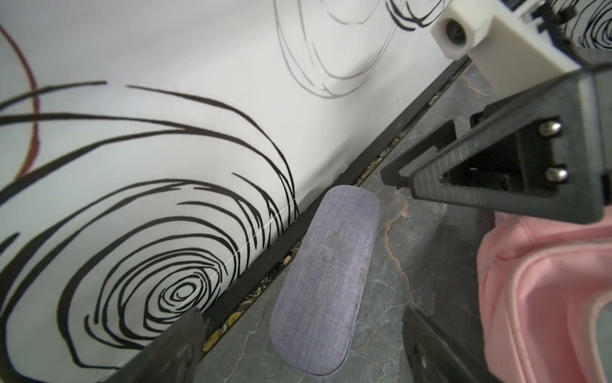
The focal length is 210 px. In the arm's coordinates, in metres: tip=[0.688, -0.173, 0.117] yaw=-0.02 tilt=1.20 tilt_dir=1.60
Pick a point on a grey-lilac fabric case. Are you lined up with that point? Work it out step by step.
Grey-lilac fabric case: at (315, 311)
Going straight down, the gripper lands at: (316, 348)
Offset right in the image ~ 0.001 m
Offset up in the image ~ 0.021 m
Image right, in the arm's axes = (cos(yaw), sin(yaw)) = (cos(-0.02), sin(-0.02)) = (1.000, -0.020)
Image up, in the arm's axes = (-sin(yaw), cos(yaw)) = (0.020, 1.000)
Move = offset right * image right + offset up * image up = 0.001 * (1.000, -0.020) + 0.021 * (0.020, 1.000) = (0.001, 0.021) m
Target = tip + move = (0.688, -0.173) + (0.001, 0.021) = (0.689, -0.152) m
Length of the move = sqrt(0.001**2 + 0.021**2) = 0.021 m
Lined up (within 0.02 m)? 0.021 >= 0.02, so no
